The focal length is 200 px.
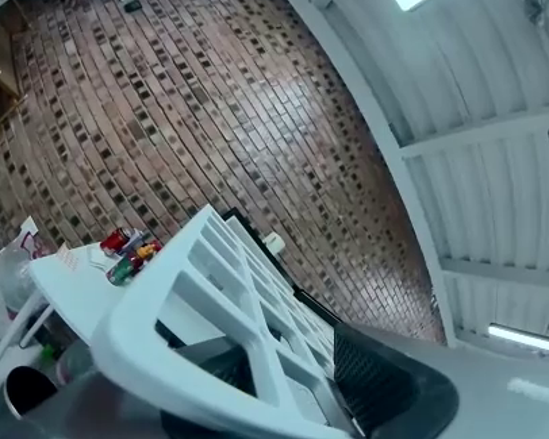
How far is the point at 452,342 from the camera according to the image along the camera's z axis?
224.1 centimetres

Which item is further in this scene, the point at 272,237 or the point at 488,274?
the point at 488,274

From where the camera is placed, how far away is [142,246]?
0.87 metres

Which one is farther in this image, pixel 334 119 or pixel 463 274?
pixel 463 274

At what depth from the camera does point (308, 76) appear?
3.928ft

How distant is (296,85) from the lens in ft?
3.81

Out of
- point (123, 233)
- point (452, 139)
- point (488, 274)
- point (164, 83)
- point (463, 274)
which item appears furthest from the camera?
point (463, 274)

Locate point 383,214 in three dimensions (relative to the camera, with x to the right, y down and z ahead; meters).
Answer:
(0.842, -0.050, 1.448)

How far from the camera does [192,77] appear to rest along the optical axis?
3.099ft

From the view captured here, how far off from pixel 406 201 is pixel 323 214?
915 mm

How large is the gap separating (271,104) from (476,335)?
4.34 m

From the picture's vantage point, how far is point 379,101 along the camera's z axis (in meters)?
1.58

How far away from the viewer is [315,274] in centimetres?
122.2

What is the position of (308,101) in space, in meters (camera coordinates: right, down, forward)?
(0.202, -0.753, 1.196)

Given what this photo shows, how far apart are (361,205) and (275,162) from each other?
27.24 inches

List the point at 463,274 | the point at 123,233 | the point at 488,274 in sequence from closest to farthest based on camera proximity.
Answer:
1. the point at 123,233
2. the point at 488,274
3. the point at 463,274

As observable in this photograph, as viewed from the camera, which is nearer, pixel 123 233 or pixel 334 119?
pixel 123 233

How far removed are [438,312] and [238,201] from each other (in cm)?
269.6

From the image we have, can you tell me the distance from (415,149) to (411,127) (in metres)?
0.25

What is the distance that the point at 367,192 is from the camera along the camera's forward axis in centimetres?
137.9

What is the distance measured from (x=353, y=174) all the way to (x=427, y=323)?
79.96 inches

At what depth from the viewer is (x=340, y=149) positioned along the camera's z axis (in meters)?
1.28

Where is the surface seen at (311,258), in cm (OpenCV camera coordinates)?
(22.4, 23.9, 121.0)
